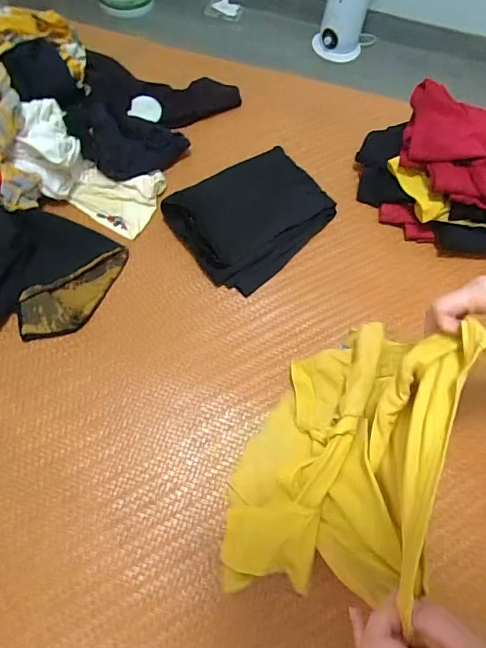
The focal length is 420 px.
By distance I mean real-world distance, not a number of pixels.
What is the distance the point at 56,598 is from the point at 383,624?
0.375 m

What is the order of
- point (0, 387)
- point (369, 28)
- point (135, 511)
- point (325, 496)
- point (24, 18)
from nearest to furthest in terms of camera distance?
1. point (325, 496)
2. point (135, 511)
3. point (0, 387)
4. point (24, 18)
5. point (369, 28)

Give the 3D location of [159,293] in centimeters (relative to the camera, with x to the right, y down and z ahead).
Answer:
(-12.7, -4.7, 64.4)

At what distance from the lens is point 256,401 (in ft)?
1.901

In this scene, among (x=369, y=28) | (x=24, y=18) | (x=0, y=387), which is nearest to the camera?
(x=0, y=387)

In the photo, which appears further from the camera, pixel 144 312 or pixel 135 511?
pixel 144 312

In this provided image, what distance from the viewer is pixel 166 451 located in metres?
0.549

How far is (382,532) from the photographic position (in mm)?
395

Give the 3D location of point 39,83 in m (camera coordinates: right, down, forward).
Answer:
(-0.304, -0.360, 0.633)

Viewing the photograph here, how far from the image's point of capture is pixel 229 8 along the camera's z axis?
5.648ft

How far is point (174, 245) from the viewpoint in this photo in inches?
26.31

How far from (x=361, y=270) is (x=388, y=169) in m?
0.173

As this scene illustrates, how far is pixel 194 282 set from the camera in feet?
2.127

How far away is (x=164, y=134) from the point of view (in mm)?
705

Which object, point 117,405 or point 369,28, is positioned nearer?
point 117,405

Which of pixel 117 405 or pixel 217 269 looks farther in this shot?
pixel 217 269

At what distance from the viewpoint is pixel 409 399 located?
414mm

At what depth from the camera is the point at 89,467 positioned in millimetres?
537

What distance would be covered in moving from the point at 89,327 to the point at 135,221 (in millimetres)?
186

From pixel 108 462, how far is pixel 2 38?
0.655 meters

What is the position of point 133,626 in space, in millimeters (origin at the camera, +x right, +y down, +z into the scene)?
(-122, 336, 471)

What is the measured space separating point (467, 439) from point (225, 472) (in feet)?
1.072

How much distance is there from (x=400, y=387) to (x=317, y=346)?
0.709 ft
